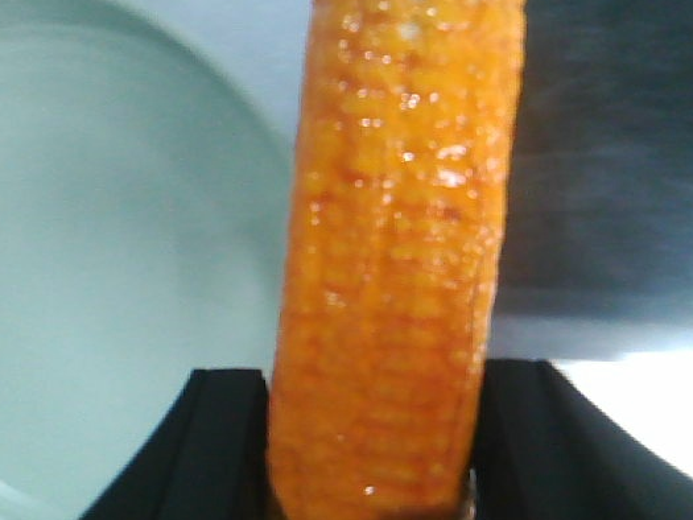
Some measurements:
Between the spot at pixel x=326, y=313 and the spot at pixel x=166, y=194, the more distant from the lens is the spot at pixel x=166, y=194.
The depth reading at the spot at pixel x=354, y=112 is 3.9 inches.
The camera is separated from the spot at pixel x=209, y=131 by 7.8 inches.
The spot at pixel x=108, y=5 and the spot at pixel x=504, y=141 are 5.2 inches apart.
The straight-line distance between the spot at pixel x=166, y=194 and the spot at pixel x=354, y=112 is 4.9 inches.
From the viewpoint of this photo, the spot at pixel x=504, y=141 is 4.2 inches away.
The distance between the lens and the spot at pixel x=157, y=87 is 7.9 inches.
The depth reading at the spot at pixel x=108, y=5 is 7.2 inches.
